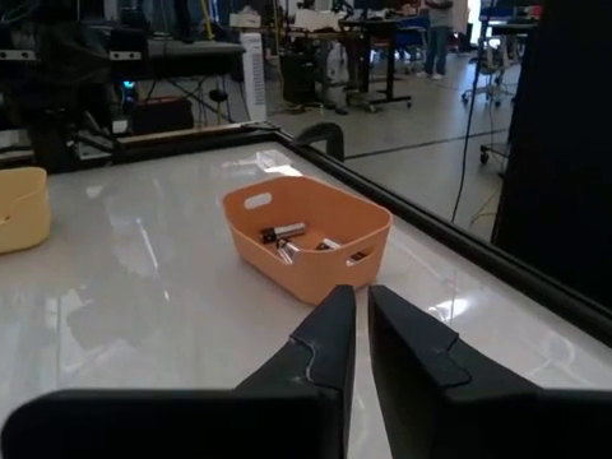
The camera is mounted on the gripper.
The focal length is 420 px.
Teleop here, how wide is the orange tray seen at (291, 199) so I can set the jaws? [millimeters]

roughly 157 millimeters

How much is the distance from the battery seen at (273, 233) to the orange tray seen at (291, 199)? [millimeters]

roughly 44 millimeters

